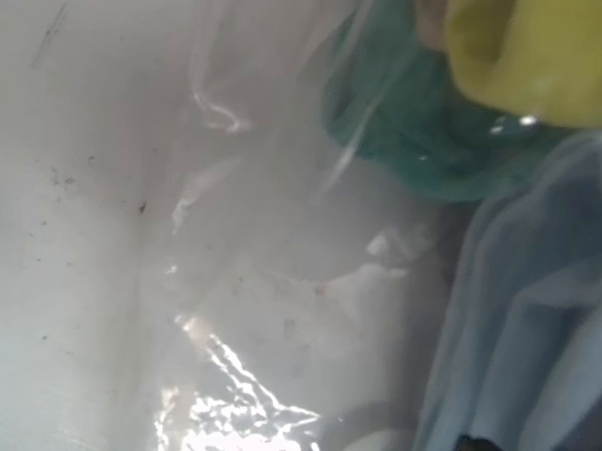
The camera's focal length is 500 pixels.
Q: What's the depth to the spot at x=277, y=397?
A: Approx. 16.4 cm
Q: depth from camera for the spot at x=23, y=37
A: Approx. 12.4 cm
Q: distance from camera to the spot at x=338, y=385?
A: Approx. 17.0 cm
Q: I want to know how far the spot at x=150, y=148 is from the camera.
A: Approx. 13.9 cm
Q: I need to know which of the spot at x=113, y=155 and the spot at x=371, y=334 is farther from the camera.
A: The spot at x=371, y=334
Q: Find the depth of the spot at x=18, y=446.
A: Approx. 14.1 cm
